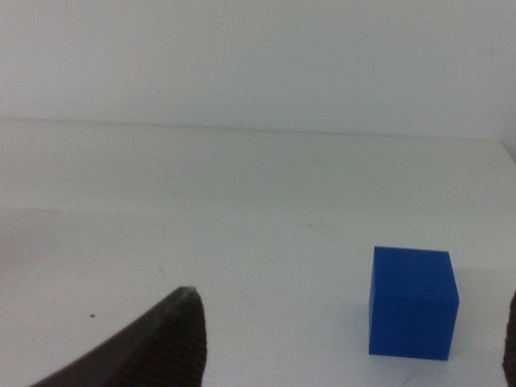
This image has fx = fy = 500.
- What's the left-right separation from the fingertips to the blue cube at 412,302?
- 4.1cm to the right
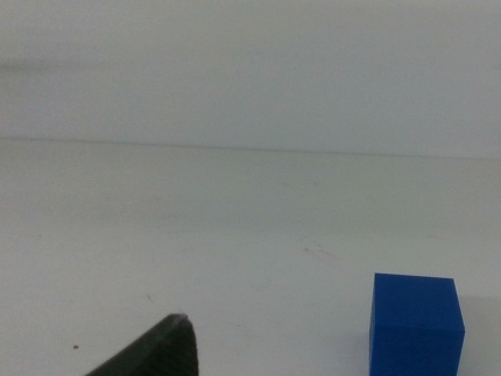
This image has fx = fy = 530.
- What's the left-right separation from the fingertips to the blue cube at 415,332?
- 4.0cm to the right
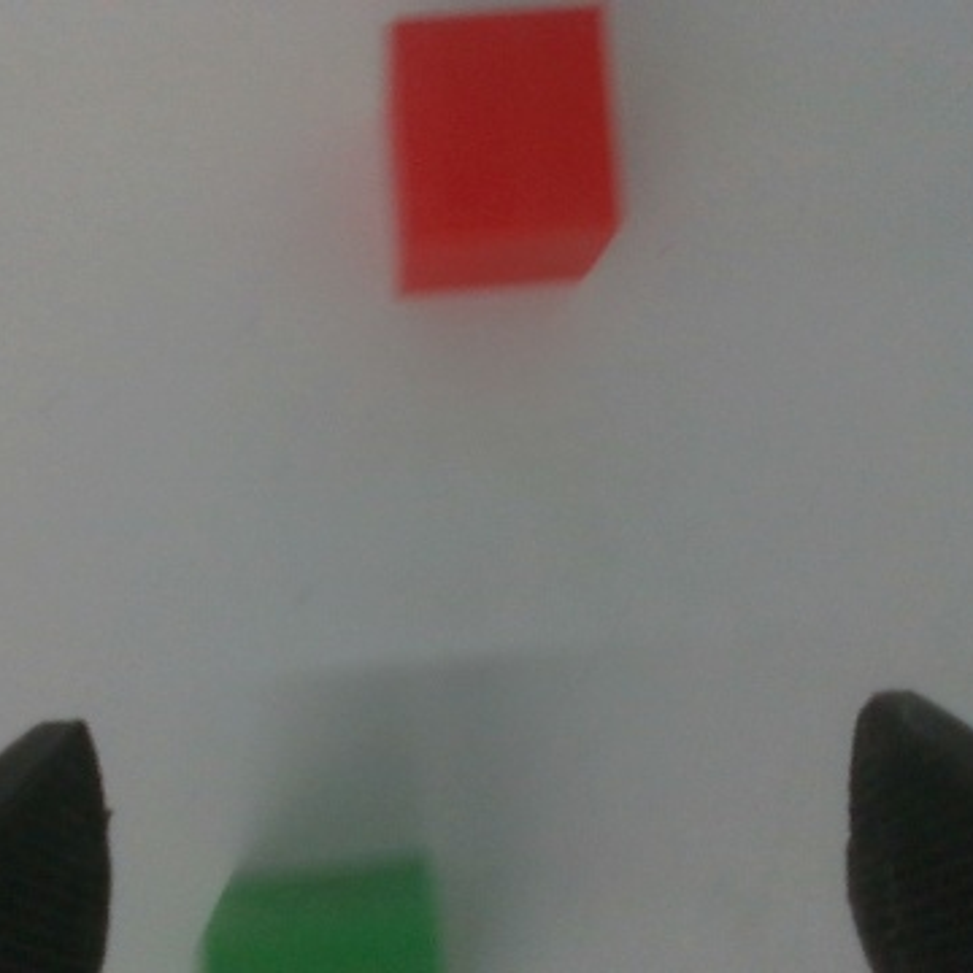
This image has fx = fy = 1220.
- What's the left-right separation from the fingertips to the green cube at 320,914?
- 3.4cm to the left
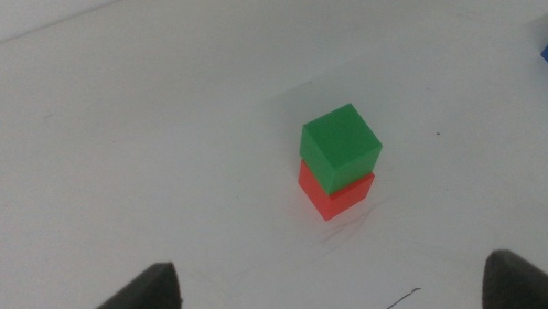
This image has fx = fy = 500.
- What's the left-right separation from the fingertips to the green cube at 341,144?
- 1.4cm to the right
